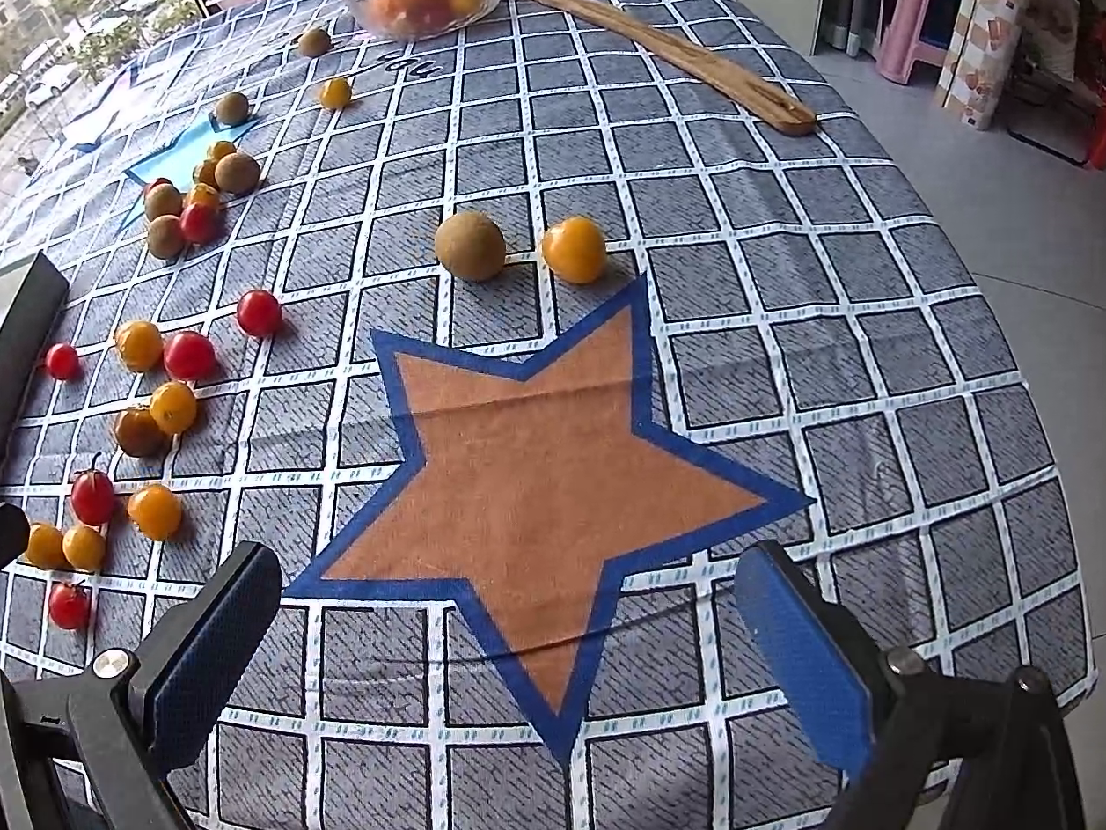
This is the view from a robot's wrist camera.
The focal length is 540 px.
From this view, does the brown kiwi-looking fruit at x=469, y=244 appear narrower than 1 centimeter?
Options: Yes | No
No
With respect to the camera, is the long wooden stick at x=661, y=46 moved farther or closer when it's brought to the yellow tomato at x=574, y=248?
Options: closer | farther
closer
From what you can see, is the yellow tomato at x=574, y=248 narrow enough to fit between fingers opened to 1 centimeter?
Options: No | Yes
No
On screen, is the long wooden stick at x=661, y=46 positioned down or up compared with the brown kiwi-looking fruit at x=469, y=244?
Options: down | up
up
